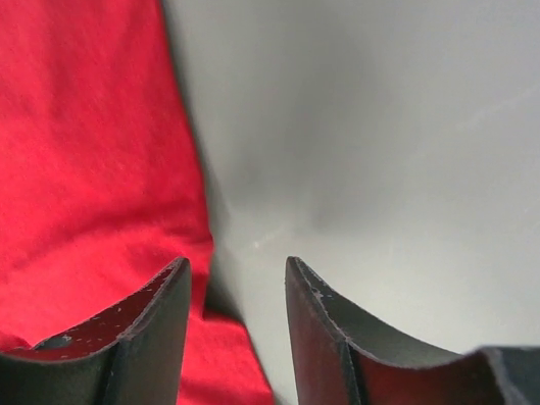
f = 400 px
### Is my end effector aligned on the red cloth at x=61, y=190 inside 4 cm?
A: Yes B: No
B

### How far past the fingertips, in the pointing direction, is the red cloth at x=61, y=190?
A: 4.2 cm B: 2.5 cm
A

